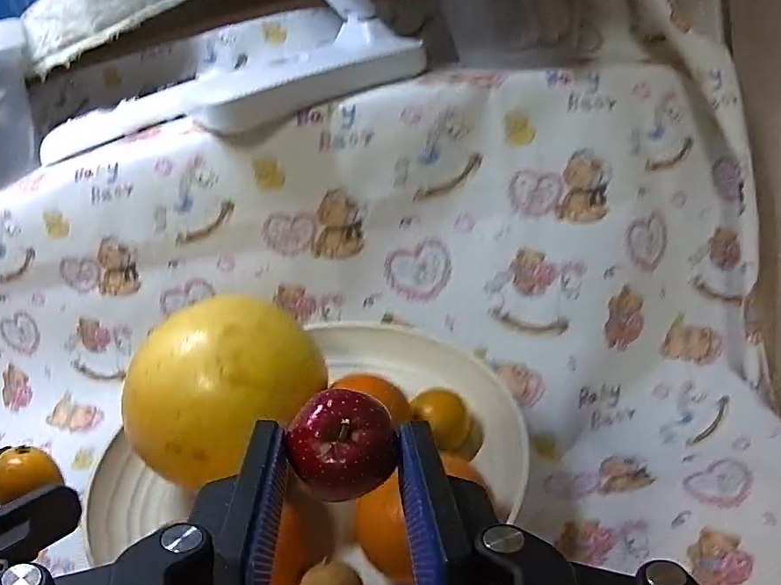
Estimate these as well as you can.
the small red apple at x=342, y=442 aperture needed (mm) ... 26
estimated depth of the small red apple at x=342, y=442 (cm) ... 11.6
